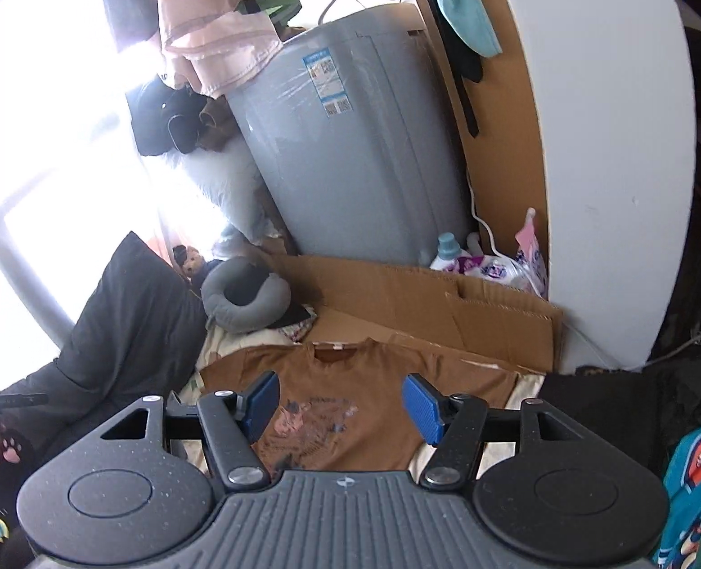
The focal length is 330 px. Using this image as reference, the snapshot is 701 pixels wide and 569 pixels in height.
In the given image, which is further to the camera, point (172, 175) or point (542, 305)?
point (172, 175)

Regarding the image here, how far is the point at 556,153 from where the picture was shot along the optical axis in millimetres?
386

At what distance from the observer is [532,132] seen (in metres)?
0.651

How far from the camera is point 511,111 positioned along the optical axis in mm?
647

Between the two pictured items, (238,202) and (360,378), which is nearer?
(360,378)

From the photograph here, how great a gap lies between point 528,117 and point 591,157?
36.1 centimetres

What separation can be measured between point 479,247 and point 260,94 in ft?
2.401

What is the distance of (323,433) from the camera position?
734mm

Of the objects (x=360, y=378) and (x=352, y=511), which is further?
(x=360, y=378)

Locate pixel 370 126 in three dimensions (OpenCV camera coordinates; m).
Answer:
(0.045, -0.339, 0.660)

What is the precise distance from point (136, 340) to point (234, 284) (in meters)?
0.389

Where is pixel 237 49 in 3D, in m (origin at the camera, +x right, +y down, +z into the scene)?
(-0.256, -0.545, 0.595)

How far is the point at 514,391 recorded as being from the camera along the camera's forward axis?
0.636 meters

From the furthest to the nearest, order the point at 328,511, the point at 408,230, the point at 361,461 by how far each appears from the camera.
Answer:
the point at 408,230 > the point at 361,461 > the point at 328,511

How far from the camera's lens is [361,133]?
0.669 metres

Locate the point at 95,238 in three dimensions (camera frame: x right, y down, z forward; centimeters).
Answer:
(-85.5, -16.3, 87.4)

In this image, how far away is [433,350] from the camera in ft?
2.791

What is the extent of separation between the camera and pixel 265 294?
1.061 m

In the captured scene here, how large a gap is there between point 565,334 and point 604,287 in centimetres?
14.3

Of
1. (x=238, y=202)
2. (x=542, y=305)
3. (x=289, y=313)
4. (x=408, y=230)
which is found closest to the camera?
(x=542, y=305)

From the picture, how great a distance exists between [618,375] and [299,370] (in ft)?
2.610

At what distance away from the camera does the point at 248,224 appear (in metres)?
1.001

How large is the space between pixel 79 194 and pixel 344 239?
0.904 meters
